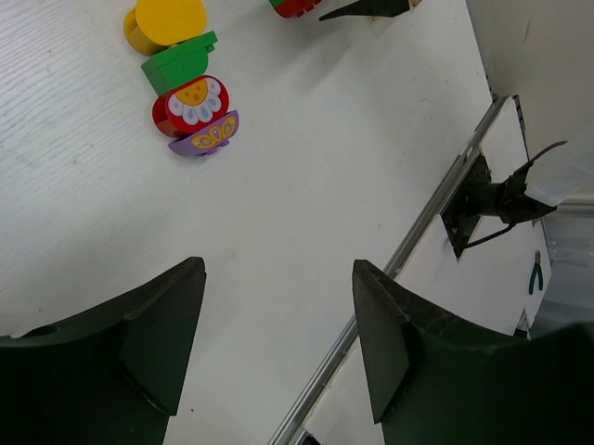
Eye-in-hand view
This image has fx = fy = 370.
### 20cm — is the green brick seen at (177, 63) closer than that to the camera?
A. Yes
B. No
B. No

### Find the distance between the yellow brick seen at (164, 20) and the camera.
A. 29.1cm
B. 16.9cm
A. 29.1cm

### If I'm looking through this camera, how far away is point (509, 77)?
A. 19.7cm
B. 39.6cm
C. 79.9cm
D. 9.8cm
C. 79.9cm

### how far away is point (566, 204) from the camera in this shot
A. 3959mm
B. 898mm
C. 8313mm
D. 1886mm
B. 898mm

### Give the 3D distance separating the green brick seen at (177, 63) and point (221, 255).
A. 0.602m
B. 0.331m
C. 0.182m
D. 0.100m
C. 0.182m

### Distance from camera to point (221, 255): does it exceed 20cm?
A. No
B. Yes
B. Yes

